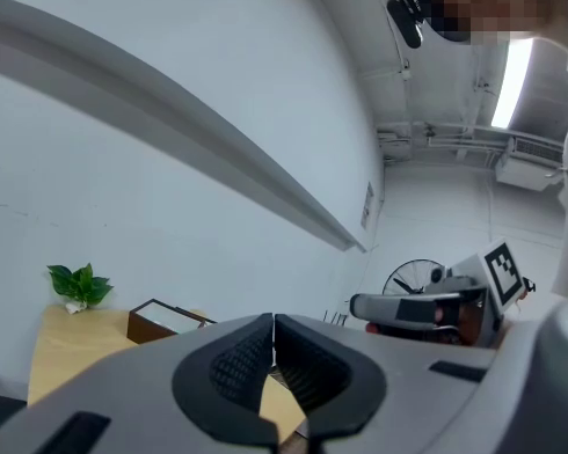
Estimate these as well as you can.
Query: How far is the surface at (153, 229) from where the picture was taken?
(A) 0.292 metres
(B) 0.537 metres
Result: B
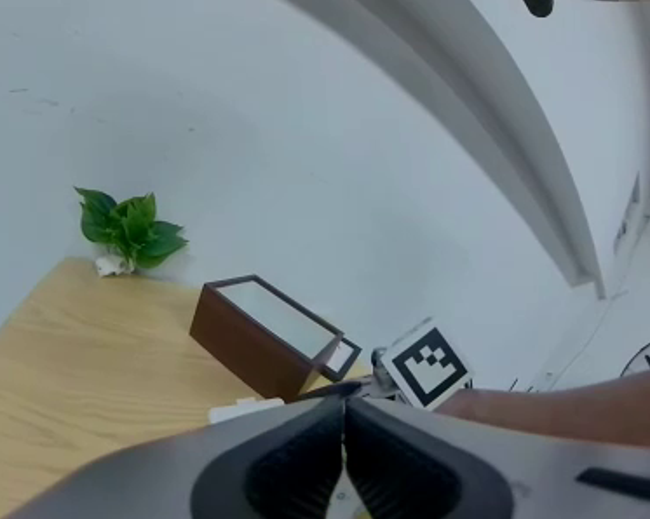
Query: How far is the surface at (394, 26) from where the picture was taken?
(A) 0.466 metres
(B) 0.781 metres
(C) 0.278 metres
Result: A
